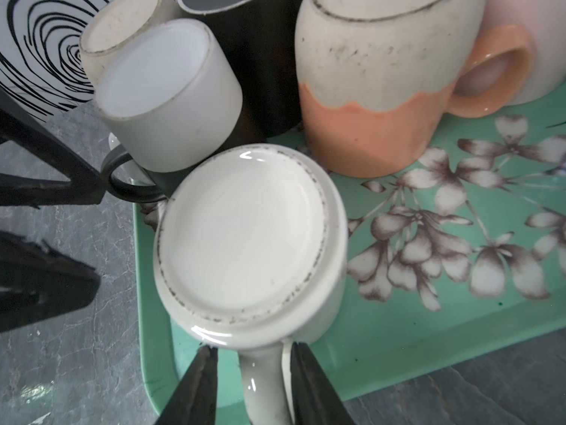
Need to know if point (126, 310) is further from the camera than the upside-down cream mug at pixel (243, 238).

Yes.

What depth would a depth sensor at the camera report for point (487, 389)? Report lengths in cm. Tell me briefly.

Approximately 14 centimetres.

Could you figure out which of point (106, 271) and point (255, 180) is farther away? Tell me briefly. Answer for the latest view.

Point (106, 271) is the more distant one.

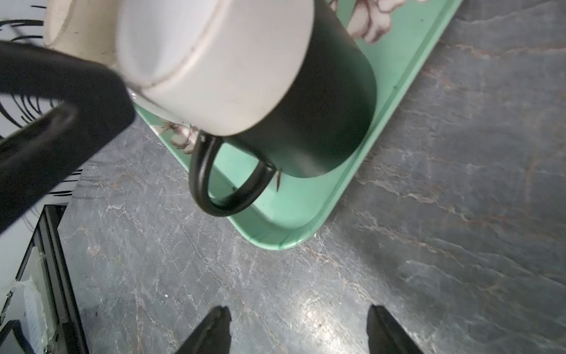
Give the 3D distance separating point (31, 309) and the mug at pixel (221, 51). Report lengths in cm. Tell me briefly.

Close to 54 centimetres.

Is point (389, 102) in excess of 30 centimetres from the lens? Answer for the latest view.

No.

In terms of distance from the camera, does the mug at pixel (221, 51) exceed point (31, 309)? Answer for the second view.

No.

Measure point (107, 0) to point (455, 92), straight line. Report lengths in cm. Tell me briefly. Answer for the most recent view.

Somewhere around 23 centimetres.

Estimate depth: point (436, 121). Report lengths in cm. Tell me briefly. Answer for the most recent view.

12 centimetres, roughly.

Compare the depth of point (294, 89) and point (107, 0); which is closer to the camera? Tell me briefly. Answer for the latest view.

Point (294, 89) is nearer.

